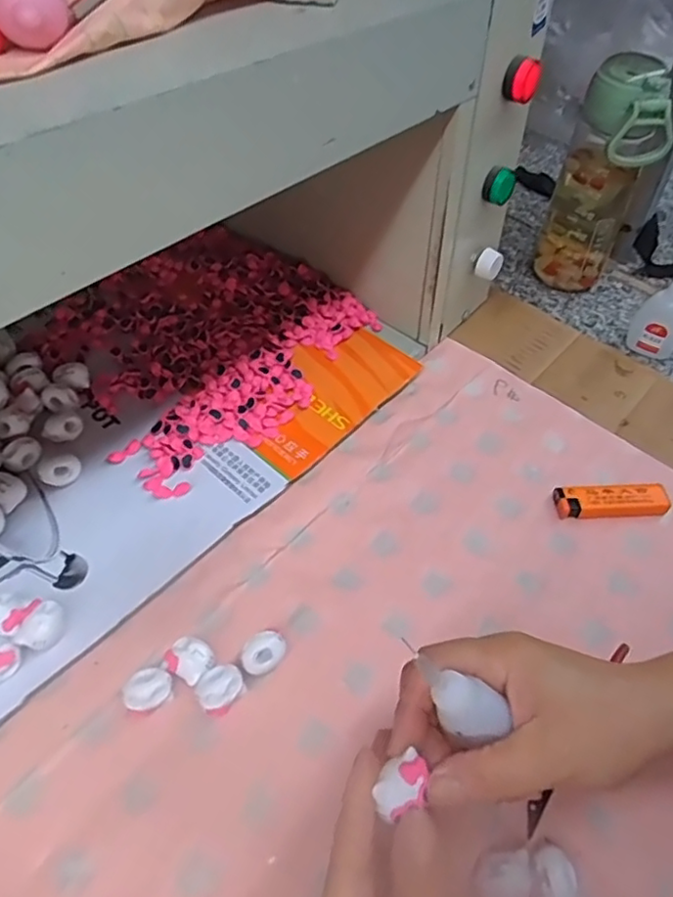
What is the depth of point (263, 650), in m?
0.344
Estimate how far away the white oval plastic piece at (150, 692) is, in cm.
33.3
